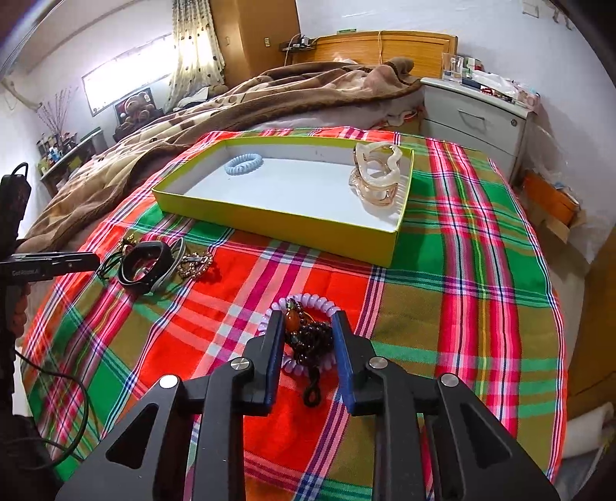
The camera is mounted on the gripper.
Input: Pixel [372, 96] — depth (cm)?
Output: Close to 57.4 centimetres.
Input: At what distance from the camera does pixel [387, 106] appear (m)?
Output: Estimated at 0.642 metres.
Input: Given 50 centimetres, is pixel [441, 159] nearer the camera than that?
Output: Yes
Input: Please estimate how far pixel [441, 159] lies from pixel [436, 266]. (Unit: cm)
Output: About 19.6 centimetres apart.
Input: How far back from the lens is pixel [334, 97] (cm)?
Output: Maybe 58.2 centimetres.
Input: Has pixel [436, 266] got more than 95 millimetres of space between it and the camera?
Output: Yes
